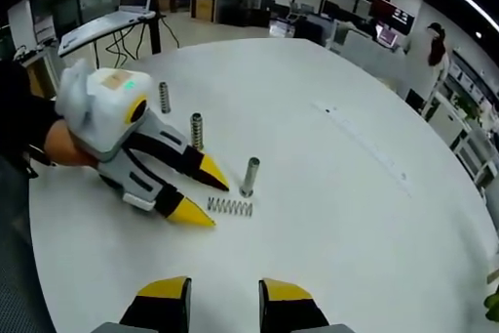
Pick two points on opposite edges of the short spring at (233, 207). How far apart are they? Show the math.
Real span ≈ 5.3 cm
Endpoints: (208, 203), (252, 210)
Apparent span = sqrt((252 - 208)^2 + (210 - 203)^2) = 45 px
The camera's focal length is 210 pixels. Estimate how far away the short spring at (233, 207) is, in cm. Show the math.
Depth = focal length * real span / apparent span = 210 * 5.3 / 45 = 24.7 cm
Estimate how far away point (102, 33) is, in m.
0.329
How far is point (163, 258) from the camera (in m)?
0.205
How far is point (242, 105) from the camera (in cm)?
36.2
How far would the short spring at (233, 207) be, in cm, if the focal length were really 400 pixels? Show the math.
Depth = focal length * real span / apparent span = 400 * 5.3 / 45 = 47.1 cm
